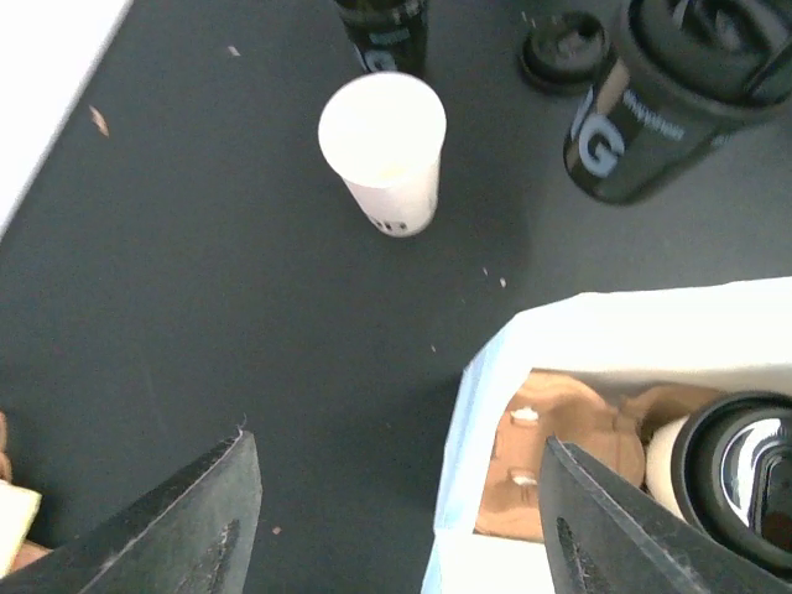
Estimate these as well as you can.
> side-to-side offset of the dark cup near (x=386, y=30) from fingertips
Answer in centimeters.
left by 1.5 cm
> How far would the fingers have to move in a straight line to touch the brown cup carrier near (x=557, y=405)? Answer in centimeters.
around 26.8 cm
> What's the remaining forward stroke to the dark cup near (x=386, y=30)? Answer in centimeters.
around 38.1 cm
